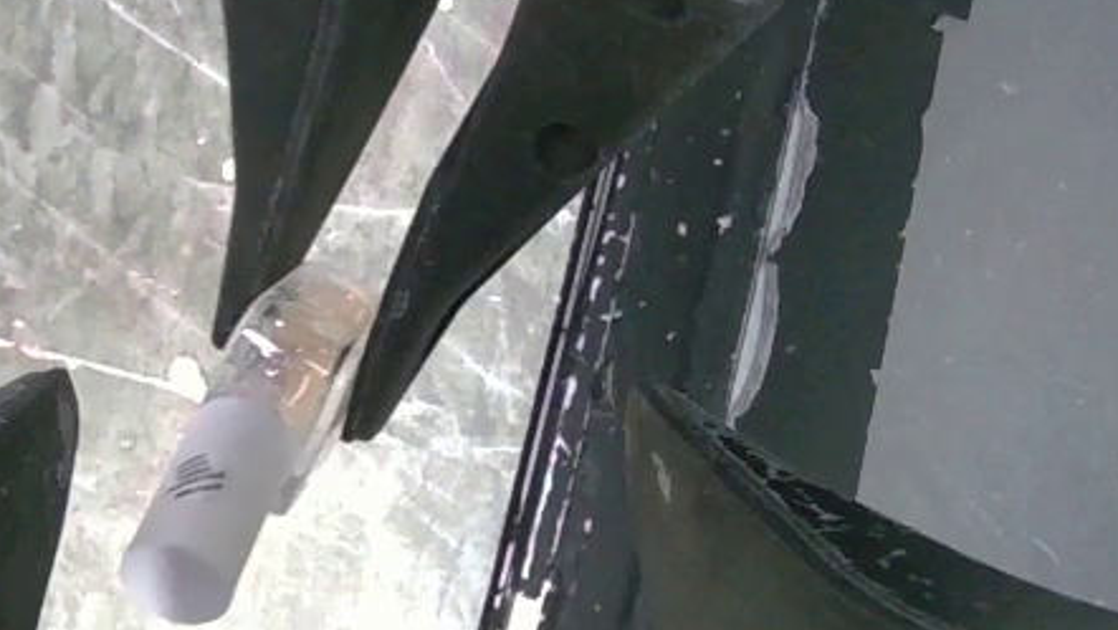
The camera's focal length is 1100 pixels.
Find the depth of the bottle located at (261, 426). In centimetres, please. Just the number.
16.0
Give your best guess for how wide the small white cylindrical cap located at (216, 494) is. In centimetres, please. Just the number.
1.5
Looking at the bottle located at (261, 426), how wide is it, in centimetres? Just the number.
1.9
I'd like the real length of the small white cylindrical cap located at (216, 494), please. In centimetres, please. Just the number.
3.4
